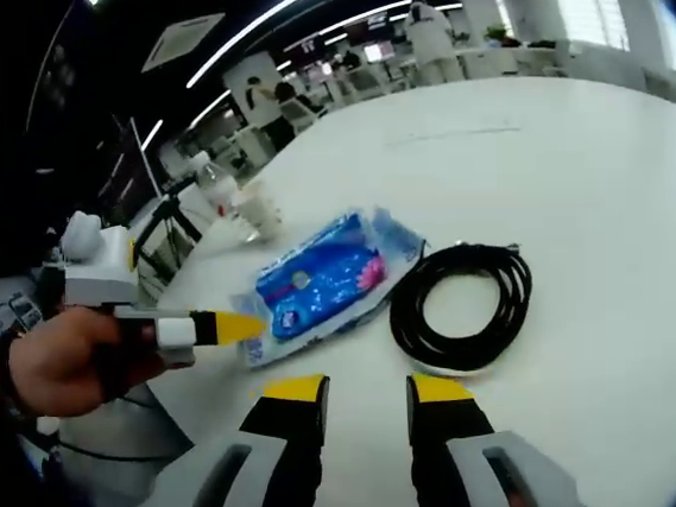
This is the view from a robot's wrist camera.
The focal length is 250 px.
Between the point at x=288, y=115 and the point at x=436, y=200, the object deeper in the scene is the point at x=288, y=115.
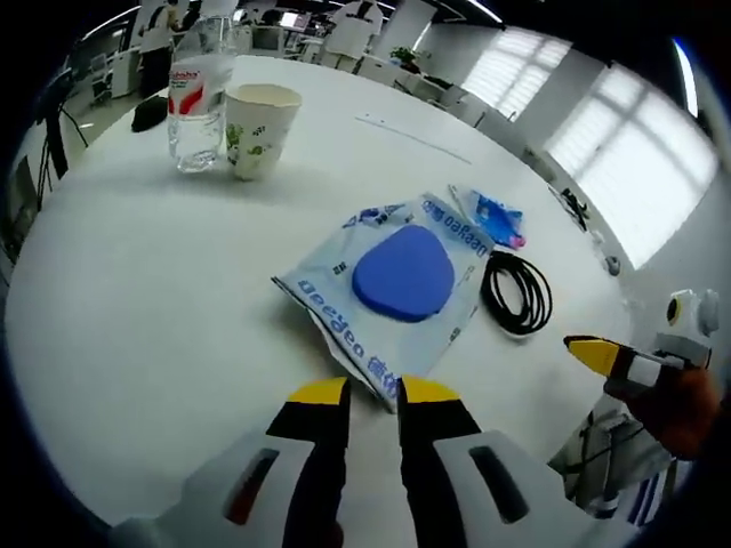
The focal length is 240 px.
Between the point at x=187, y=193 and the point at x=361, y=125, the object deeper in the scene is the point at x=361, y=125.
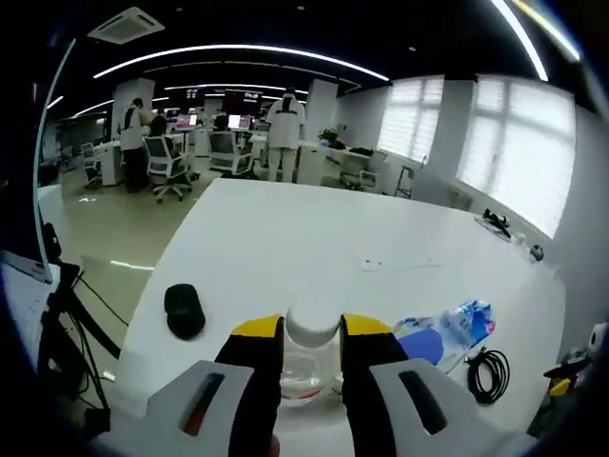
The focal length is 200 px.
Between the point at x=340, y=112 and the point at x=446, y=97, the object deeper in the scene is the point at x=340, y=112.
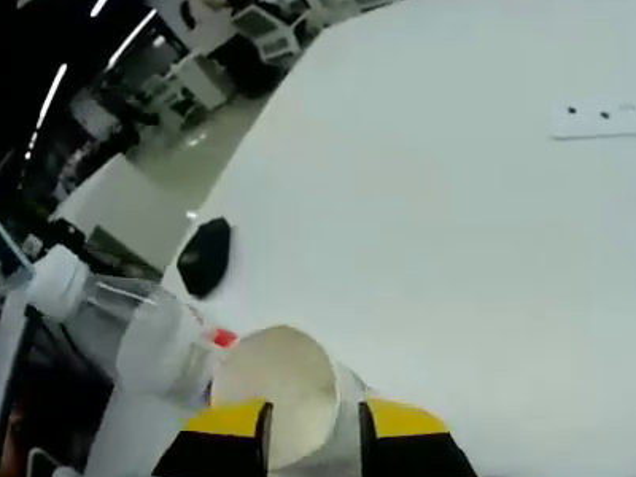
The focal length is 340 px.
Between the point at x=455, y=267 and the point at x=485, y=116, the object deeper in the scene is the point at x=485, y=116.
